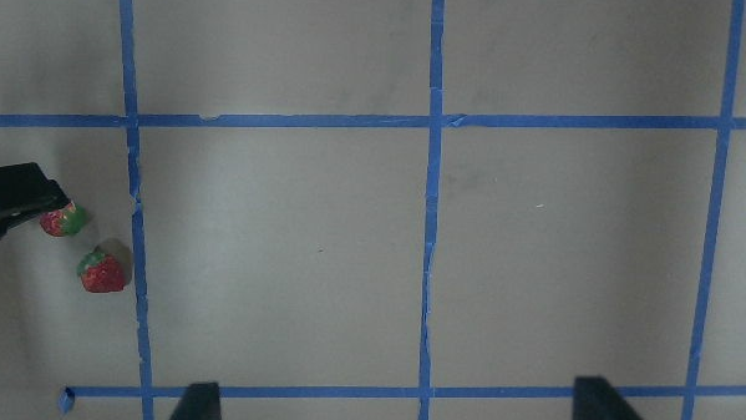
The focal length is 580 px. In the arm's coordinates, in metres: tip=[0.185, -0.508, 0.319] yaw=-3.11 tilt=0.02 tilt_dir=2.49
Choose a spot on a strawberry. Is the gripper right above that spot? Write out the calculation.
Strawberry: at (100, 271)
Going straight down, the gripper lands at: (361, 210)
Gap right in the picture ~ -0.209 m
Gap up in the picture ~ -0.039 m
Picture right, in the arm's axes = (cos(yaw), sin(yaw)) = (cos(-3.11), sin(-3.11)) = (-1.000, -0.032)
Picture up, in the arm's axes = (-sin(yaw), cos(yaw)) = (0.032, -1.000)
Move = gap right * picture right + gap up * picture up = -0.209 * (-1.000, -0.032) + (-0.039) * (0.032, -1.000) = (0.208, 0.046) m
Target = tip + move = (0.185, -0.508) + (0.208, 0.046) = (0.393, -0.462) m
Distance to move = sqrt(0.208**2 + 0.046**2) = 0.213 m
Lined up (within 0.02 m)? 0.213 >= 0.02, so no
